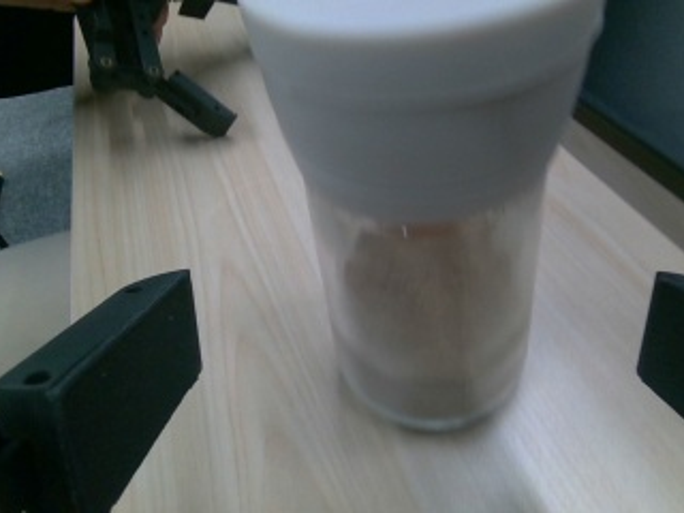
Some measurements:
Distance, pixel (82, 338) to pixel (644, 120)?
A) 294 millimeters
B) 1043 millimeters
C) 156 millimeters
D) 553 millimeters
A)
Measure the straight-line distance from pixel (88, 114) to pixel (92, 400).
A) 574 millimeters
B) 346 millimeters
B)
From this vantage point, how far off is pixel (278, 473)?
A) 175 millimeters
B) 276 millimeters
A)
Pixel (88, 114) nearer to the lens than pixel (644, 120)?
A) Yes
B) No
B)
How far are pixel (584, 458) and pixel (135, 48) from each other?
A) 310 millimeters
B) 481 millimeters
A)
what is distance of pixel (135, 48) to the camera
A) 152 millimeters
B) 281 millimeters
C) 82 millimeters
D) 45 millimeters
B)
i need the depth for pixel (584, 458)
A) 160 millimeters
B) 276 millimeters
A)
